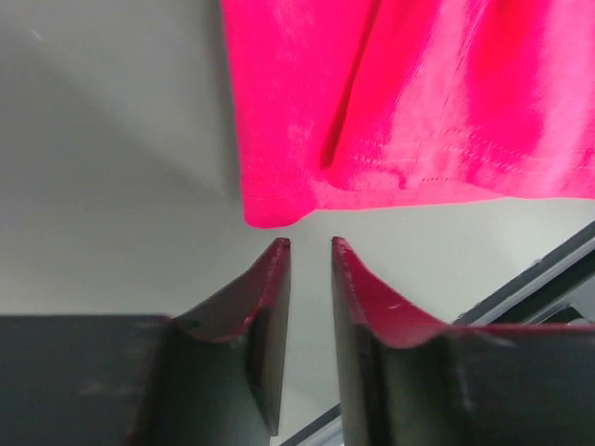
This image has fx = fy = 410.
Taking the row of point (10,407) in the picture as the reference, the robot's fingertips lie above it.
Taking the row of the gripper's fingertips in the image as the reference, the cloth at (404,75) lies above it.
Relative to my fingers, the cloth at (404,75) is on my right.
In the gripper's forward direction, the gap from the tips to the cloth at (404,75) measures 3.3 centimetres.
